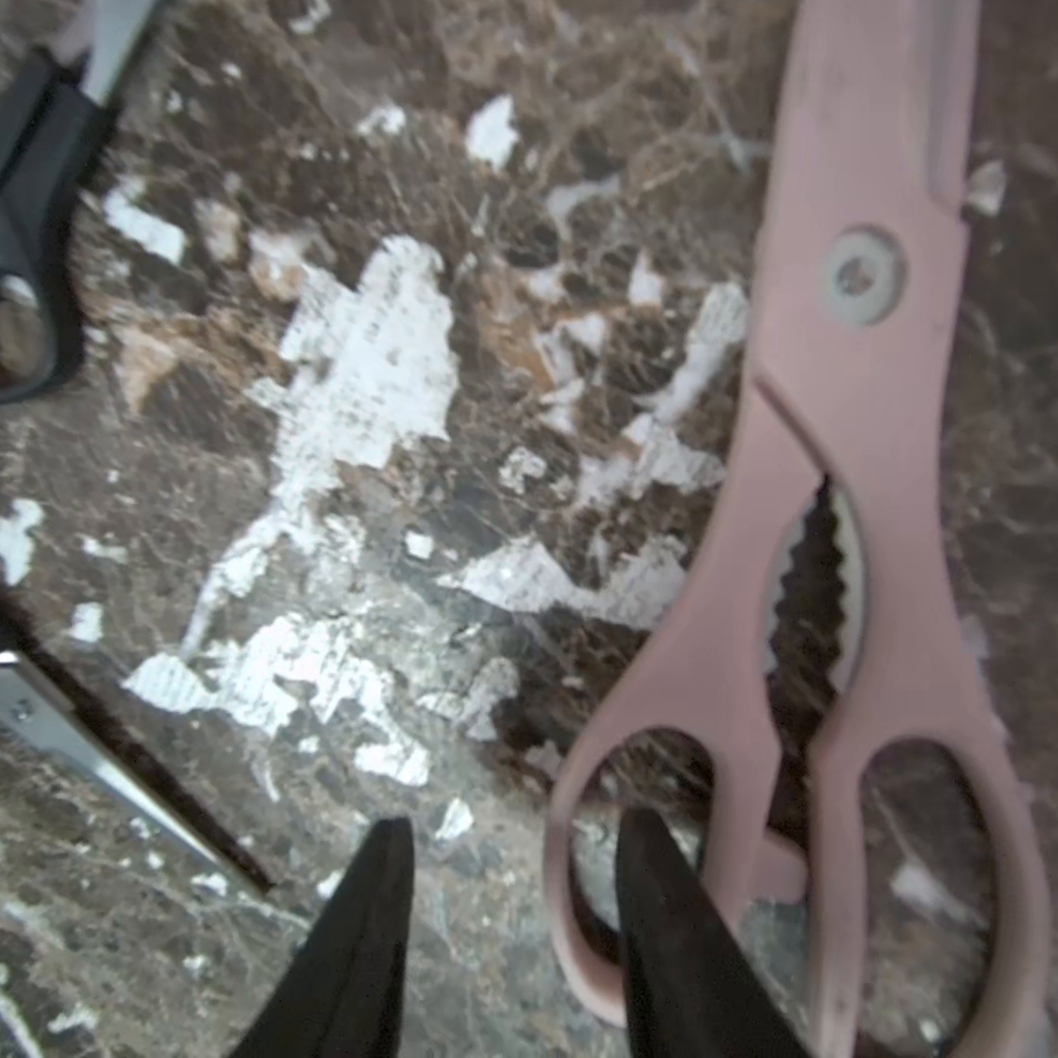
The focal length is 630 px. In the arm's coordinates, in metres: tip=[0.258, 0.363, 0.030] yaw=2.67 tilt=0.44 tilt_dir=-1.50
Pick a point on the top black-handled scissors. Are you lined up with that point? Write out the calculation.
Top black-handled scissors: pixel (6, 180)
Where the gripper would land: (531, 785)
Error right in the image ≈ -0.098 m
Error up in the image ≈ 0.102 m
Image right, in the arm's axes = (cos(yaw), sin(yaw)) = (cos(2.67), sin(2.67)) = (-0.891, 0.454)
Image up, in the arm's axes = (-sin(yaw), cos(yaw)) = (-0.454, -0.891)
Move = error right · image right + error up · image up = -0.098 · (-0.891, 0.454) + 0.102 · (-0.454, -0.891) = (0.041, -0.135) m
Target = tip + move = (0.258, 0.363) + (0.041, -0.135) = (0.299, 0.228) m
Length of the move = √(0.041² + (-0.135)²) = 0.141 m
Lined up (within 0.02 m)? 0.141 ≥ 0.02, so no
